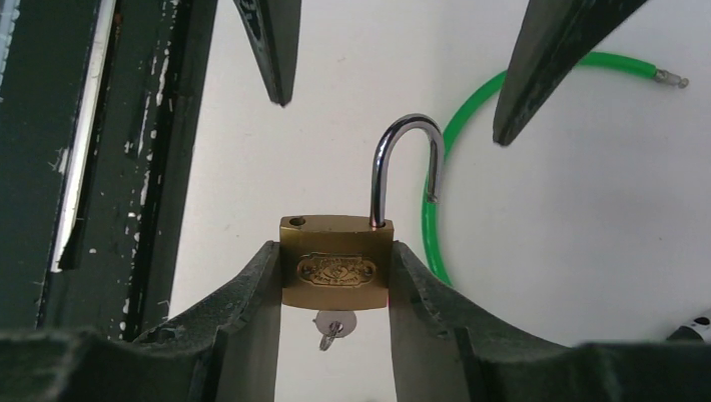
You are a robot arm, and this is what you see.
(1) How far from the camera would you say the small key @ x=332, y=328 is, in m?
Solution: 0.163 m
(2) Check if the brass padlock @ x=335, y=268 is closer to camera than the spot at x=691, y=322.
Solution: yes
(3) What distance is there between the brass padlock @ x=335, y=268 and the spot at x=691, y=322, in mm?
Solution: 376 mm
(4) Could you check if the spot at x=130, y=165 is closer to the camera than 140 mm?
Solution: no
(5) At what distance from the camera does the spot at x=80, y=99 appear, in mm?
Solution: 325 mm
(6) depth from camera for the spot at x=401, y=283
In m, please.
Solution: 0.112 m
